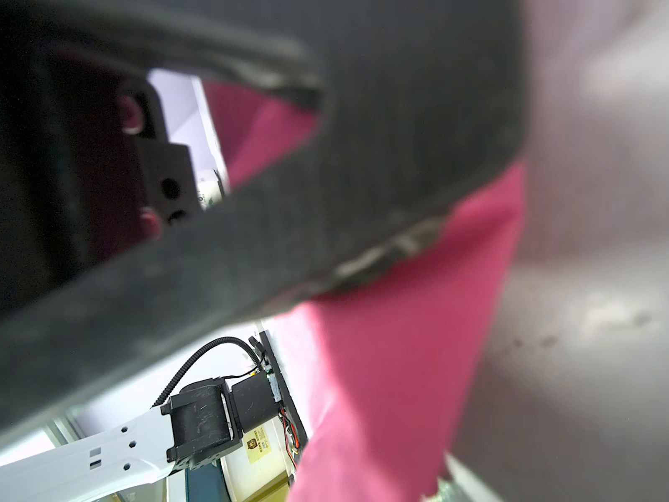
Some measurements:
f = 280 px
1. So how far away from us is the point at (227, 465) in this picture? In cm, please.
65.2
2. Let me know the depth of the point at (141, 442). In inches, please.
12.7
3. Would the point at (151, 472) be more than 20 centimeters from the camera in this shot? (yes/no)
yes
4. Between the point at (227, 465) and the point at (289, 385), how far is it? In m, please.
0.413
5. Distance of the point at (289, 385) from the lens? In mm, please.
395
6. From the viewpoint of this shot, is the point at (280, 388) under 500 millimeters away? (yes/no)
yes
